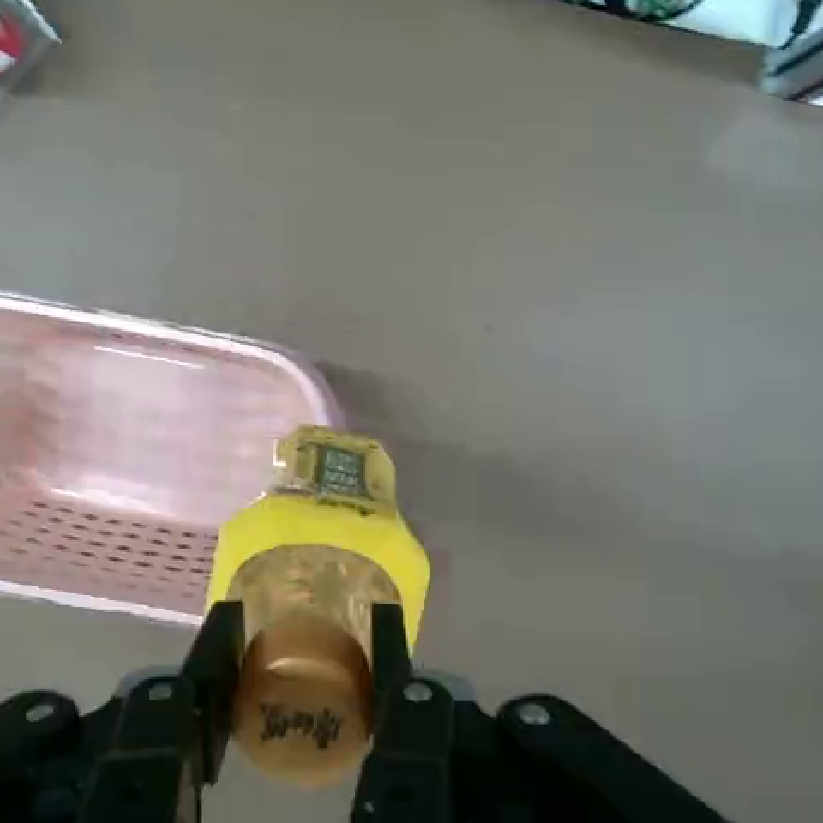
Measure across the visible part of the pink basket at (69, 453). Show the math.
True span ≈ 19.5 cm
Opposite edges: (76, 605), (126, 318)
Span in the image = √((126 - 76)² + (605 - 318)²) = 291 px
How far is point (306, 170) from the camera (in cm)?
58.7
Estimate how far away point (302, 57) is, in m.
0.58
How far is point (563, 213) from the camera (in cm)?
60.4
